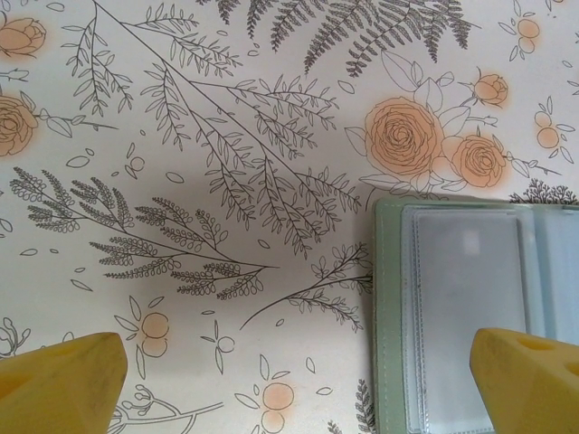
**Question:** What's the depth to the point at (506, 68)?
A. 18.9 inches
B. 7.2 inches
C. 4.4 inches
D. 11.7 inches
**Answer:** B.

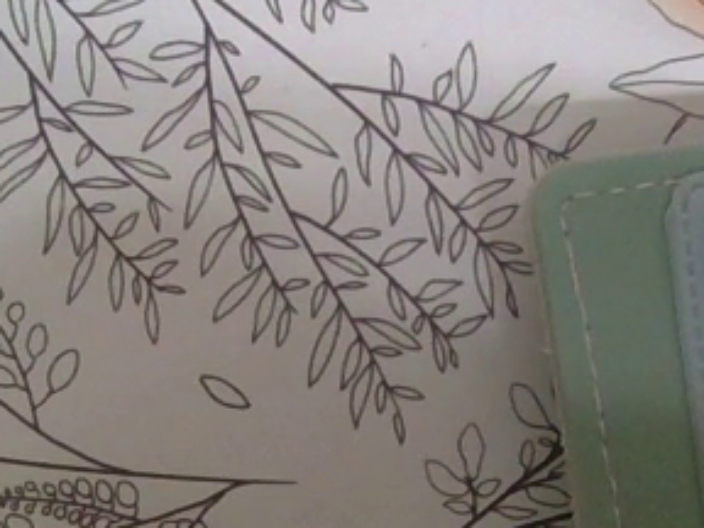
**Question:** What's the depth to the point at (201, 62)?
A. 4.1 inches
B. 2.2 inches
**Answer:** A.

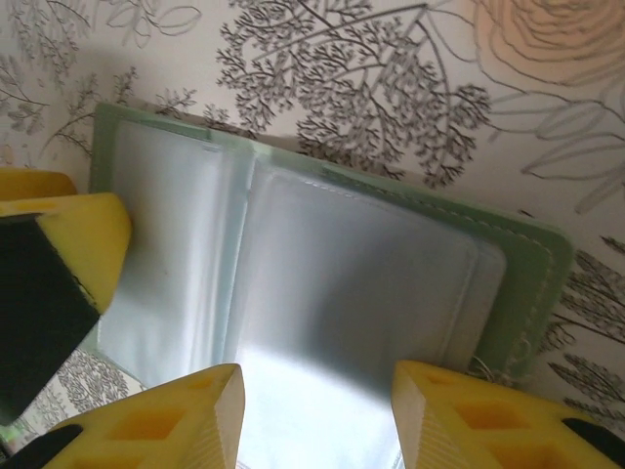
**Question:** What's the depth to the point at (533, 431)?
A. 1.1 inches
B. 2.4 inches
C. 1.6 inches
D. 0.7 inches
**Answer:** B.

